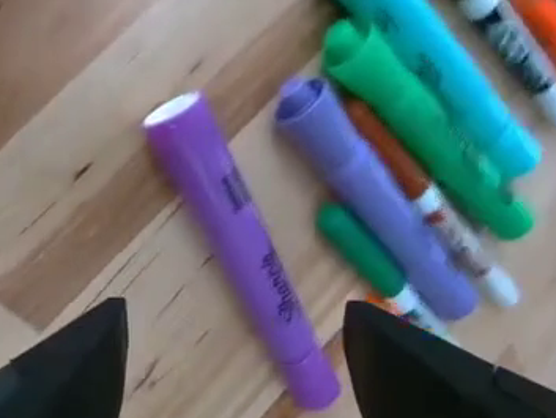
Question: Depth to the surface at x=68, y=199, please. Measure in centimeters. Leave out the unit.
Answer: 13.7

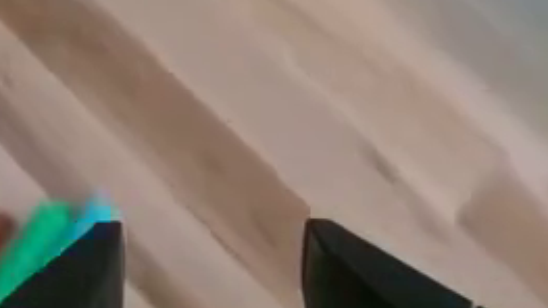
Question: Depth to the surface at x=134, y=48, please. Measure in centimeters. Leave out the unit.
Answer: 34.4

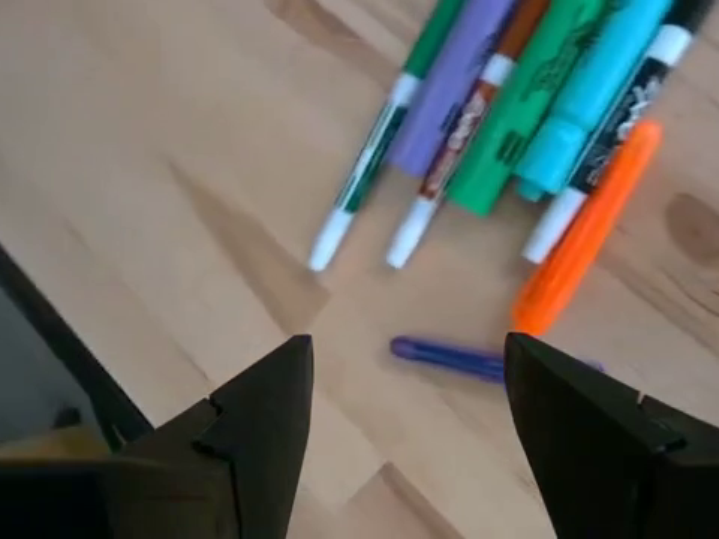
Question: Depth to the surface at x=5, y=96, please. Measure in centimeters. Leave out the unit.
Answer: 28.7

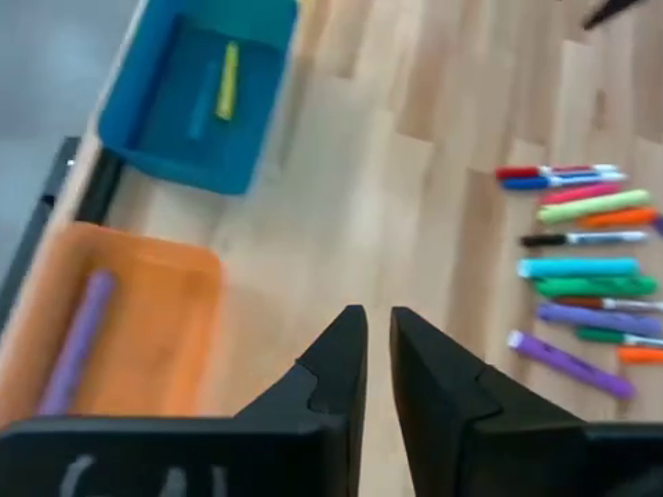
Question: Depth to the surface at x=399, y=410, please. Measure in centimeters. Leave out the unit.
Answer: 9.4

